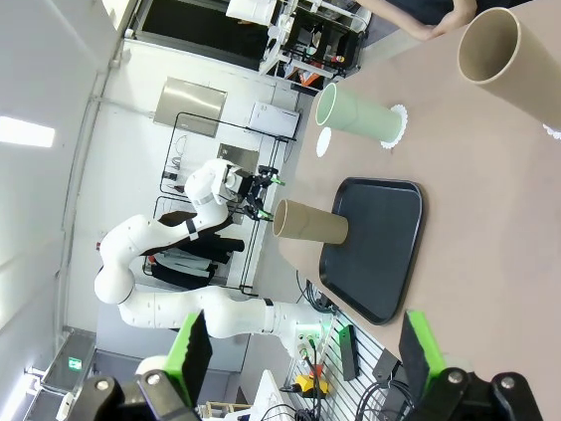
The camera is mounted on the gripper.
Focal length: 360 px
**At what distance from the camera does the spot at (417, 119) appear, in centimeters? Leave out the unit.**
63

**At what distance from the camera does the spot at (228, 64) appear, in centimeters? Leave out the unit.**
443

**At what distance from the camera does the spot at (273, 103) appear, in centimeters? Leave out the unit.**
461

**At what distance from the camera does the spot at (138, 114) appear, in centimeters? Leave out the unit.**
425

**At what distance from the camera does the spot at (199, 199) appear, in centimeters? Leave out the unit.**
106

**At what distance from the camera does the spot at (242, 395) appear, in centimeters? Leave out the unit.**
429

